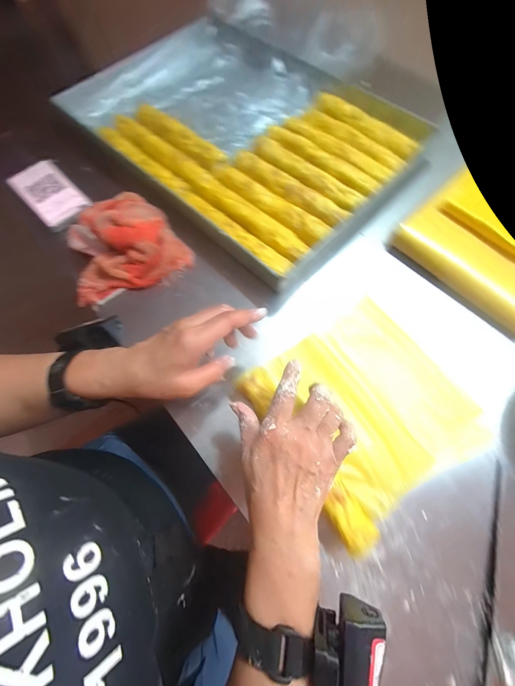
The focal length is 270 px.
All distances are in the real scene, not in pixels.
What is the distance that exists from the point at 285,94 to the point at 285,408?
57.8 centimetres

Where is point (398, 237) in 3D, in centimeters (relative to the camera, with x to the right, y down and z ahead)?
(20.1, -15.0, 37.8)

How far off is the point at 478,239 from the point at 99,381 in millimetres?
516

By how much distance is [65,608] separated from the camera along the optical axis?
15.3 centimetres

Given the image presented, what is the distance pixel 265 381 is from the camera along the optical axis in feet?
1.04

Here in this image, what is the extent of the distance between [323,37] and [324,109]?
26.3 centimetres

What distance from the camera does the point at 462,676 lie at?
0.792ft

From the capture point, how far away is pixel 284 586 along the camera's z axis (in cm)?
19.9

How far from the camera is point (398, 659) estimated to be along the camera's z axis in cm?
24.9

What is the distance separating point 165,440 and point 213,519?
244mm

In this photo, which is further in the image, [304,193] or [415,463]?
[304,193]

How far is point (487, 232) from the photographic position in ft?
1.23

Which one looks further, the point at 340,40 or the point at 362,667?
the point at 340,40

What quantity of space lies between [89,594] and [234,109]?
0.68 m

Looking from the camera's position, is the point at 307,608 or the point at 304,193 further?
the point at 304,193

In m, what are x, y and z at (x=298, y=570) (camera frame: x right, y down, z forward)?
(0.032, 0.175, 0.204)

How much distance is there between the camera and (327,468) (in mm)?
239

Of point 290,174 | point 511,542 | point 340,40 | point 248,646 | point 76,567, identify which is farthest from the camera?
point 340,40

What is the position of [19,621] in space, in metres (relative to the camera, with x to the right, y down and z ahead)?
(-0.125, 0.146, 0.139)

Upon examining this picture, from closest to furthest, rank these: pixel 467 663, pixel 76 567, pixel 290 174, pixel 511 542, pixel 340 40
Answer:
pixel 76 567 < pixel 467 663 < pixel 511 542 < pixel 290 174 < pixel 340 40

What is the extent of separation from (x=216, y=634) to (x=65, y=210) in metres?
0.62

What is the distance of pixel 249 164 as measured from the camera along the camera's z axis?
43.5cm

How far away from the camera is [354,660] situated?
0.18 metres
